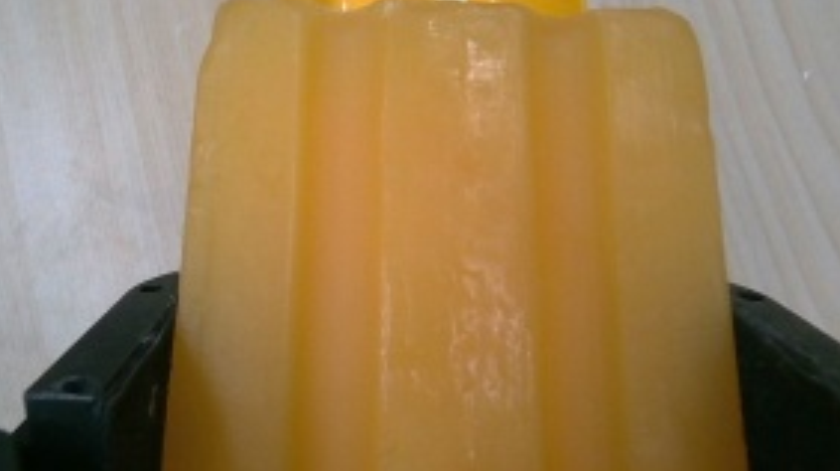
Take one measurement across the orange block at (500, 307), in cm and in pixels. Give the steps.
Physical size ~ 6.7 cm
Opposite edges: (180, 307), (728, 307)
Size in the image = 728 - 180 = 548 px
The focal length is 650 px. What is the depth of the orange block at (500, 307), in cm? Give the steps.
Depth = focal length * physical size / size in the image = 650 * 6.7 / 548 = 7.9 cm
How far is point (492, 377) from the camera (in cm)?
7.5
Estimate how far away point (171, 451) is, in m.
0.08
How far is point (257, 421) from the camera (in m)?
0.07
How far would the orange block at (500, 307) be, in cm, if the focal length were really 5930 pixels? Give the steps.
Depth = focal length * physical size / size in the image = 5930 * 6.7 / 548 = 72.5 cm
